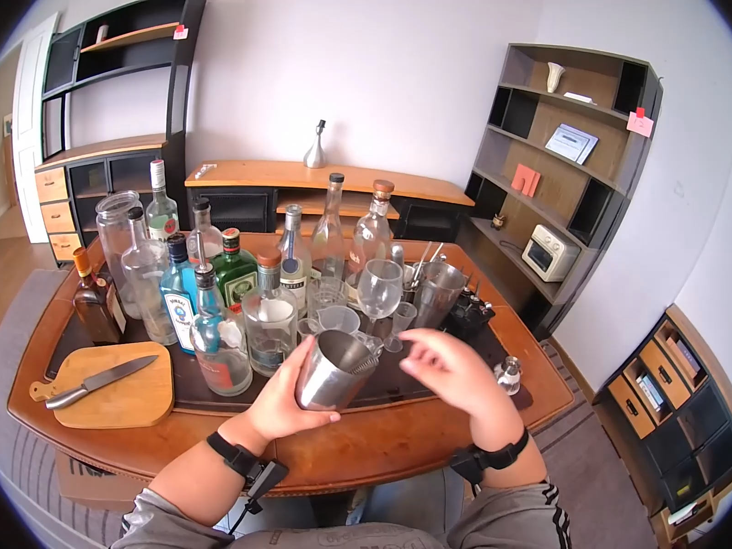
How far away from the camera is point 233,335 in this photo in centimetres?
40.6

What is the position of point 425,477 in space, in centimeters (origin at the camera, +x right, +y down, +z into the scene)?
(12.5, 43.8, 47.9)

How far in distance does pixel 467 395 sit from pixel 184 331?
447 millimetres

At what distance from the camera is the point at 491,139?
181.6 cm

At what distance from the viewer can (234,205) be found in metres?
1.42

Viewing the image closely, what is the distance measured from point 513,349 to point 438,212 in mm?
1332

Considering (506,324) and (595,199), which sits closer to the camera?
(506,324)

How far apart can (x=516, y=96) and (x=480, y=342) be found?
1860mm

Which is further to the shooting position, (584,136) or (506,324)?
(584,136)

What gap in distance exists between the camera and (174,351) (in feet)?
1.46

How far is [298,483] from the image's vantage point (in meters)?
0.32

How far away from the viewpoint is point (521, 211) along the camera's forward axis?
1.91m

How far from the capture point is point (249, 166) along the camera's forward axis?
56.69 inches

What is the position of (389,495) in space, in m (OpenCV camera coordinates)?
(0.046, 0.471, 0.460)

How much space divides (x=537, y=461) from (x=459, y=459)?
12.8 centimetres

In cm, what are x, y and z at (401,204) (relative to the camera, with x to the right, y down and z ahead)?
(22.0, -43.1, 169.2)

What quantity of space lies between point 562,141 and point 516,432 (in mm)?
1904

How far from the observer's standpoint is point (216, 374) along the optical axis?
36.4 centimetres

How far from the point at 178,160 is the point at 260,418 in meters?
1.68

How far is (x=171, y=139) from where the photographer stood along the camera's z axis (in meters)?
1.18
